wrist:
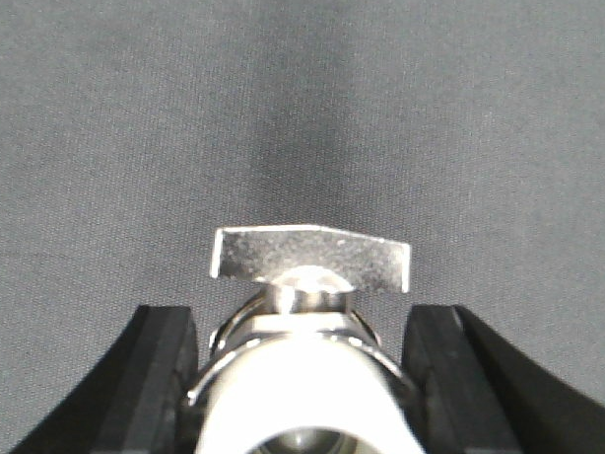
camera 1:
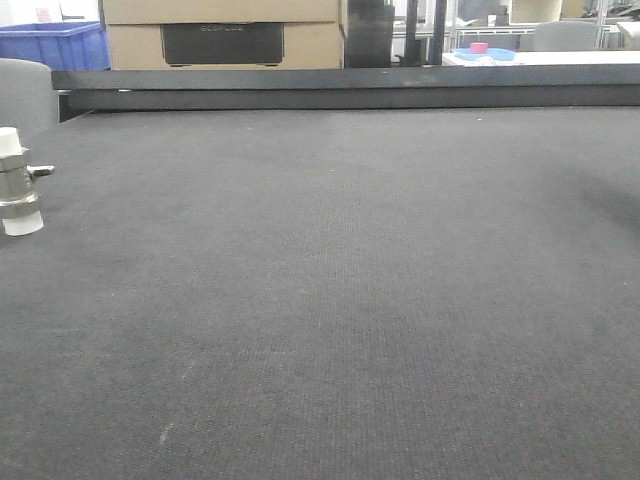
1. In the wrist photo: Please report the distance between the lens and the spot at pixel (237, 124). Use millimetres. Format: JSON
{"estimate_mm": 301}
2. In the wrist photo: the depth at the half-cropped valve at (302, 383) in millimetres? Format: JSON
{"estimate_mm": 88}
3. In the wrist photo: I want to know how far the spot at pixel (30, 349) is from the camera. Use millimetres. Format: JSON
{"estimate_mm": 282}
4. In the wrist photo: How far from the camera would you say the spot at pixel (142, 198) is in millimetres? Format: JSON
{"estimate_mm": 294}
